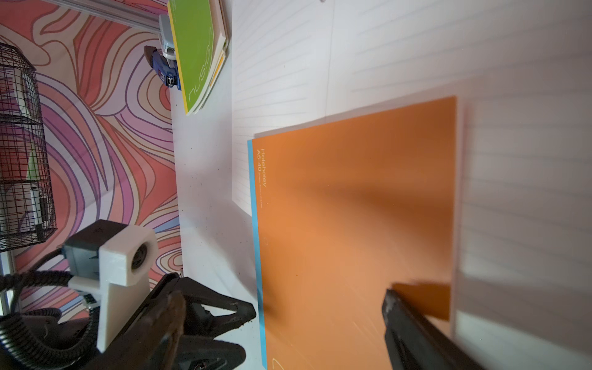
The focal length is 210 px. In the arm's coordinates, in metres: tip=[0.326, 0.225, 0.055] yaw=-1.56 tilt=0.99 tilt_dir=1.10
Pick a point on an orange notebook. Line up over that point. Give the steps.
Orange notebook: pixel (352, 224)
Spot straight below the gripper: (346, 276)
Error right in the image ≈ 0.004 m
Error up in the image ≈ 0.029 m
Image right, in the arm's axes = (cos(yaw), sin(yaw)) = (cos(-1.56), sin(-1.56)) = (0.011, -1.000)
Image up, in the arm's axes = (-sin(yaw), cos(yaw)) = (1.000, 0.011)
Move = error right × image right + error up × image up = 0.004 × (0.011, -1.000) + 0.029 × (1.000, 0.011) = (0.029, -0.004) m
Target = tip + move = (0.326, 0.225) + (0.029, -0.004) = (0.355, 0.221) m
Length of the move = √(0.029² + (-0.004)²) = 0.029 m
Lined up already (within 0.02 m)? 0.029 ≥ 0.02, so no
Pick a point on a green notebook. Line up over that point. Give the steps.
Green notebook: pixel (195, 54)
Spot straight below the gripper: (346, 276)
Error right in the image ≈ -0.253 m
Error up in the image ≈ 0.211 m
Image right, in the arm's axes = (cos(yaw), sin(yaw)) = (cos(-1.56), sin(-1.56)) = (0.011, -1.000)
Image up, in the arm's axes = (-sin(yaw), cos(yaw)) = (1.000, 0.011)
Move = error right × image right + error up × image up = -0.253 × (0.011, -1.000) + 0.211 × (1.000, 0.011) = (0.208, 0.255) m
Target = tip + move = (0.326, 0.225) + (0.208, 0.255) = (0.534, 0.480) m
Length of the move = √(0.208² + 0.255²) = 0.329 m
Lined up already (within 0.02 m)? 0.329 ≥ 0.02, so no
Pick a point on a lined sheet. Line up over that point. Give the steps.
Lined sheet: pixel (288, 64)
Spot straight below the gripper: (346, 276)
Error right in the image ≈ -0.050 m
Error up in the image ≈ 0.128 m
Image right, in the arm's axes = (cos(yaw), sin(yaw)) = (cos(-1.56), sin(-1.56)) = (0.011, -1.000)
Image up, in the arm's axes = (-sin(yaw), cos(yaw)) = (1.000, 0.011)
Move = error right × image right + error up × image up = -0.050 × (0.011, -1.000) + 0.128 × (1.000, 0.011) = (0.127, 0.051) m
Target = tip + move = (0.326, 0.225) + (0.127, 0.051) = (0.453, 0.276) m
Length of the move = √(0.127² + 0.051²) = 0.137 m
Lined up already (within 0.02 m)? 0.137 ≥ 0.02, so no
